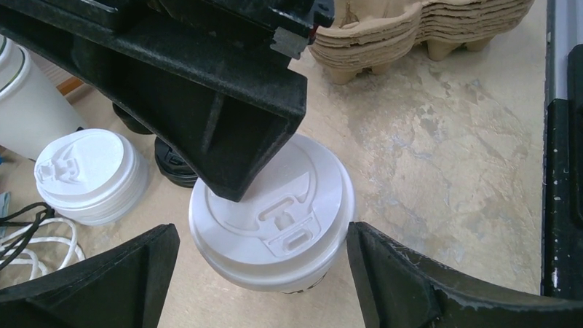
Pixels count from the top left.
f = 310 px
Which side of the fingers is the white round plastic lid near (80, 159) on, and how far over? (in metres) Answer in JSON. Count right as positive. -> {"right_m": -0.179}
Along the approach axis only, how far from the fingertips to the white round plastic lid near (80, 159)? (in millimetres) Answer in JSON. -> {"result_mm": 127}
